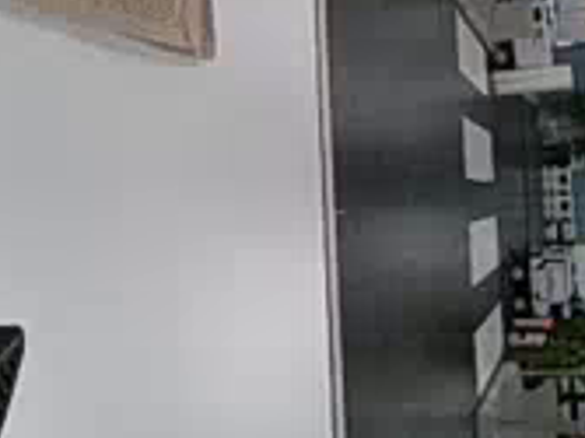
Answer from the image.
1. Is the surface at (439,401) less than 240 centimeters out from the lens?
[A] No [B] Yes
[A] No
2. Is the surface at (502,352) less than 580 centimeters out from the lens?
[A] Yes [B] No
[B] No
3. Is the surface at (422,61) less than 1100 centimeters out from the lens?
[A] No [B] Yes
[B] Yes
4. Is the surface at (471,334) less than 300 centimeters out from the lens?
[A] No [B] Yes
[A] No
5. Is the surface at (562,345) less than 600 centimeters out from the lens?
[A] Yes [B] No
[B] No
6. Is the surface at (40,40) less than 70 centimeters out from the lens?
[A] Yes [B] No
[A] Yes
